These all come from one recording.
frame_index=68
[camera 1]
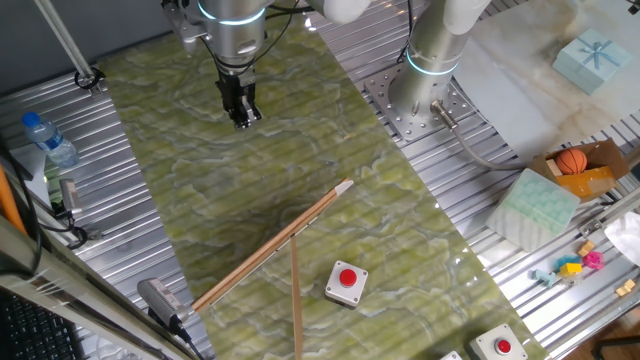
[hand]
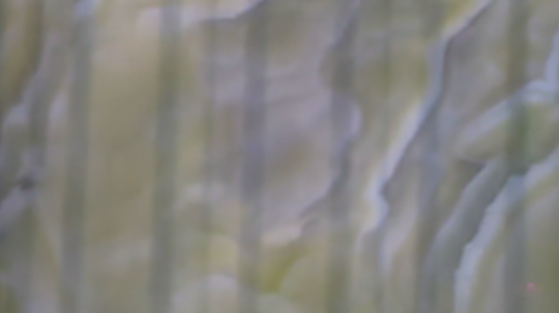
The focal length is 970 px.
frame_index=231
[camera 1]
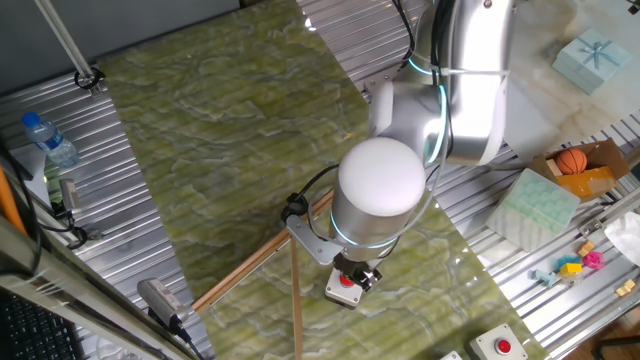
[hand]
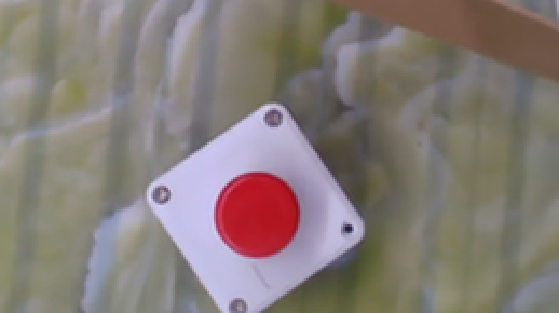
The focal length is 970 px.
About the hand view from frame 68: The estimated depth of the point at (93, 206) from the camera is 44.0 centimeters.
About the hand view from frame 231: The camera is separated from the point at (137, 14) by 48.0 centimeters.
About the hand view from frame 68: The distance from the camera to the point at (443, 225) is 44.2 centimeters.
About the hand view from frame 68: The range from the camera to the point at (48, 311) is 44.0 centimeters.
